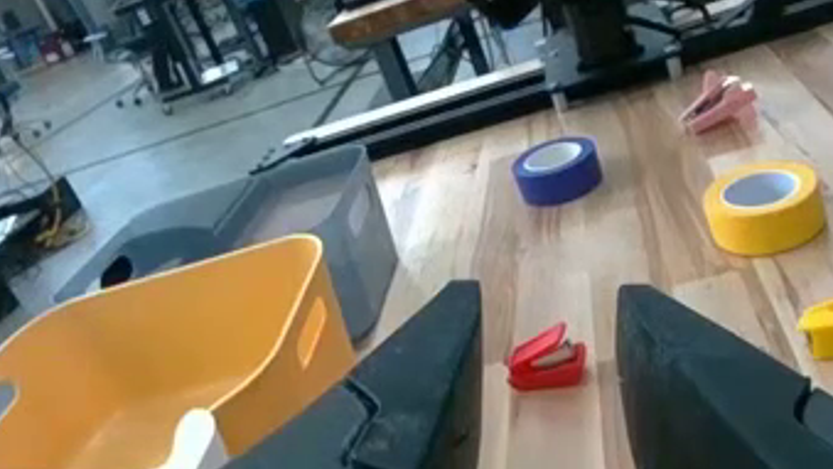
forward fingertip travel left to the grey bin at column 340, row 212 (centimetres)	36.6
sideways move to the grey bin at column 340, row 212 (centimetres; use signs: + is left)	10.1
